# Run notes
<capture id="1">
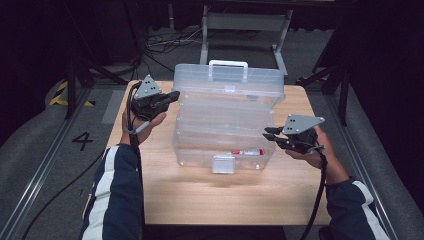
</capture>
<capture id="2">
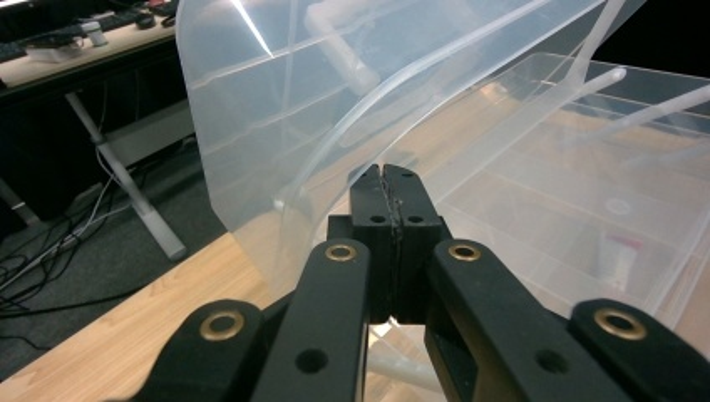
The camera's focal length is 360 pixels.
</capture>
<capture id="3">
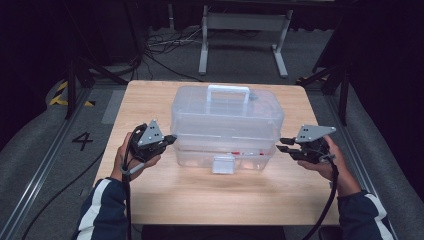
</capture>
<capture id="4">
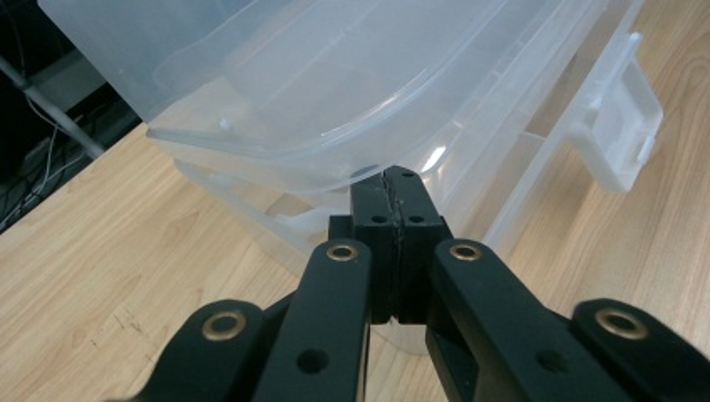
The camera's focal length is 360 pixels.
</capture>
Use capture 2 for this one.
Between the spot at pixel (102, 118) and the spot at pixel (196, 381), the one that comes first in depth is the spot at pixel (196, 381).
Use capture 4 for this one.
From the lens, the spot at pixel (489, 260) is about 0.07 m away.
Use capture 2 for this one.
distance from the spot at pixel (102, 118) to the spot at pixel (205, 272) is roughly 1.50 m
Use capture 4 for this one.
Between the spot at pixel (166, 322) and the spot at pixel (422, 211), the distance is 0.24 m.
